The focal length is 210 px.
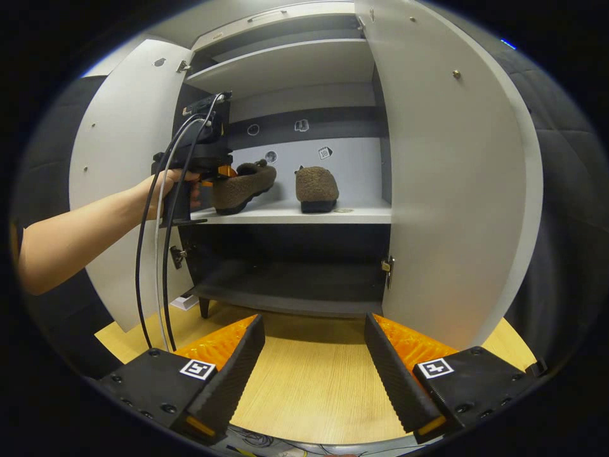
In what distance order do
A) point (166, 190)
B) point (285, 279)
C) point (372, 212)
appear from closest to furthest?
point (166, 190), point (372, 212), point (285, 279)

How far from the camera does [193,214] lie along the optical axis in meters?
0.447

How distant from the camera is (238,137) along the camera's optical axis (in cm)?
58.9

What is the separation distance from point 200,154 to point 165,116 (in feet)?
0.791

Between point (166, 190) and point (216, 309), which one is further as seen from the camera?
point (216, 309)

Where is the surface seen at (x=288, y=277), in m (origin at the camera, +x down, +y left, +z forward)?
(0.135, 0.039, 0.486)

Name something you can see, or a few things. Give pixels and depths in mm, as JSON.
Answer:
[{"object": "wooden floor", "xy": [313, 387], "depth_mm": 256}, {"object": "held shoe", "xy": [243, 187], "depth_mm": 394}]

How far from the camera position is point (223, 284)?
455mm

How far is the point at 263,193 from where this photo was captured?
24.94 inches

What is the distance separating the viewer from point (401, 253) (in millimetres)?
257

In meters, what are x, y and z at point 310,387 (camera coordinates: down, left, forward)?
(0.321, -0.005, 0.256)

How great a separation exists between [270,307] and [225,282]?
6.36 inches

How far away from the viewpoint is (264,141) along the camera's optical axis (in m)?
0.577

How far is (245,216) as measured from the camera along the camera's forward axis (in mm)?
360

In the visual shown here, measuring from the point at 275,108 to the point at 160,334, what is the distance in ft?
2.676

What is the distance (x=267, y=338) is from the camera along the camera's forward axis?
1.322ft

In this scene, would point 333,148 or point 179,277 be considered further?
point 333,148

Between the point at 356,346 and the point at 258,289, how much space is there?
26.1 cm
